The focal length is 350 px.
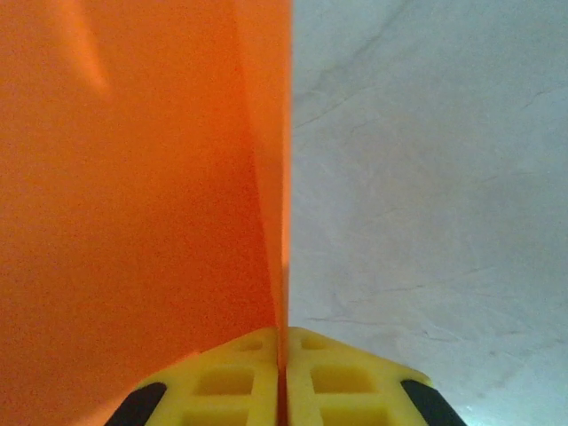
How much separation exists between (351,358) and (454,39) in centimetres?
13.4

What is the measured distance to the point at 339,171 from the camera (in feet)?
0.551

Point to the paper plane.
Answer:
(134, 177)

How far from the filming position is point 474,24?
13.6 centimetres

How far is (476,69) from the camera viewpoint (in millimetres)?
136

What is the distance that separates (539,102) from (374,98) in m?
0.062

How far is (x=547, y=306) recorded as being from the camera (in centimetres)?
12.7

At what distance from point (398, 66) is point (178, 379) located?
0.485 ft

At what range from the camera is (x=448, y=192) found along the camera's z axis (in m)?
0.143

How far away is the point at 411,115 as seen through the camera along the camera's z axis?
150 millimetres

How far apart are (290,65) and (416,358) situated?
0.499 feet

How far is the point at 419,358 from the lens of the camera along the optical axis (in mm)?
151

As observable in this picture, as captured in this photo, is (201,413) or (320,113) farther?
(320,113)

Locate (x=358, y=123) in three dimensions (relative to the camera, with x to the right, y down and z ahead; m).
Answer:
(0.037, -0.042, 0.162)

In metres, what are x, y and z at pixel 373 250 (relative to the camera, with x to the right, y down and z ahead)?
(0.043, 0.017, 0.160)

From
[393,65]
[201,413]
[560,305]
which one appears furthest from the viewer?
[393,65]

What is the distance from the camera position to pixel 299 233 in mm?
180

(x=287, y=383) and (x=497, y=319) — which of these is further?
(x=497, y=319)
